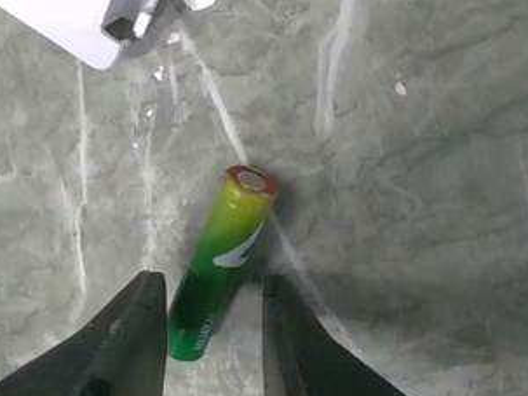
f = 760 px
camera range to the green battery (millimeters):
137
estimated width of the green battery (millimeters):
11
